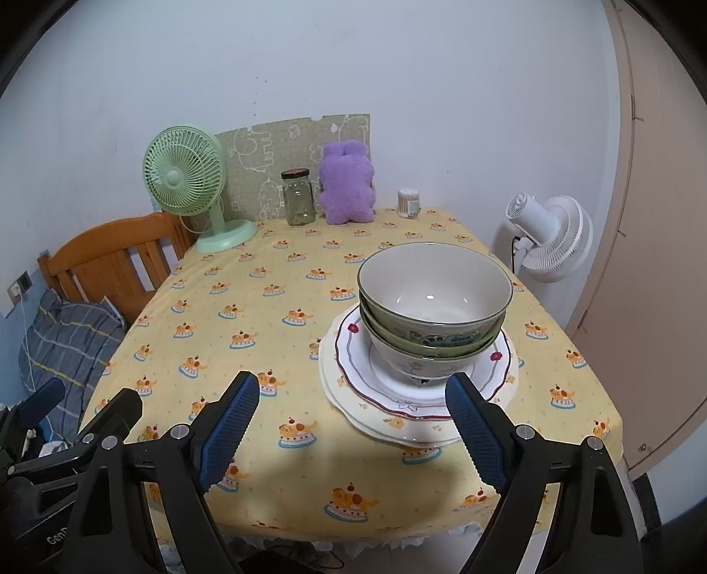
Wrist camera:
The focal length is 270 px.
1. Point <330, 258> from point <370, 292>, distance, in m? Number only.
0.315
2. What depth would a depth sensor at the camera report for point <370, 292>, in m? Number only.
0.220
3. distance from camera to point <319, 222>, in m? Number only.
0.682
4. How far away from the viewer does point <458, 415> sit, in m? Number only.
0.096
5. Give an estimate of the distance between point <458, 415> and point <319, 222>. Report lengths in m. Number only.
0.651
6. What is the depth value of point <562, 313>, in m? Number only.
1.112
